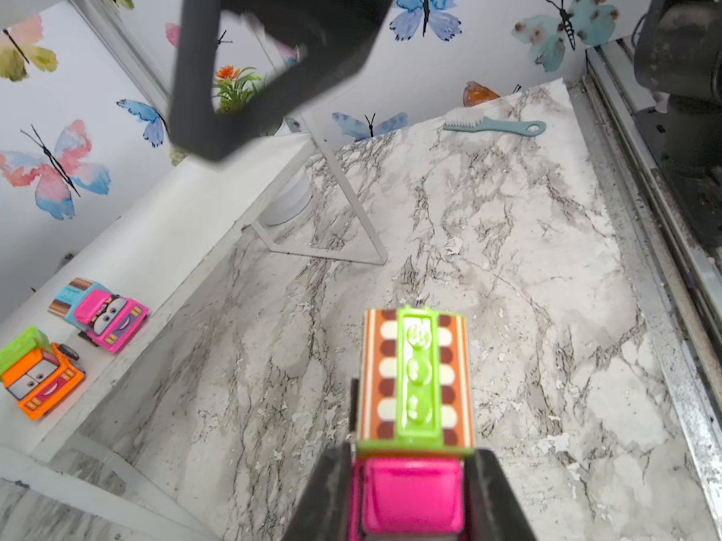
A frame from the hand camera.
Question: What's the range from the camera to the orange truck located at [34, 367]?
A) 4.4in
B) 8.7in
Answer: B

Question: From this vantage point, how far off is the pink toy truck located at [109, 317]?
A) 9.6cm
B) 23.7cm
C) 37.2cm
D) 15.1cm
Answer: B

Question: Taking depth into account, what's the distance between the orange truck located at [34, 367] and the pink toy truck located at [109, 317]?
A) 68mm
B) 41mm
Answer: B

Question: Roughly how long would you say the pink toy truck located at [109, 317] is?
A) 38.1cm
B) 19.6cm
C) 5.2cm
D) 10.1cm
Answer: C

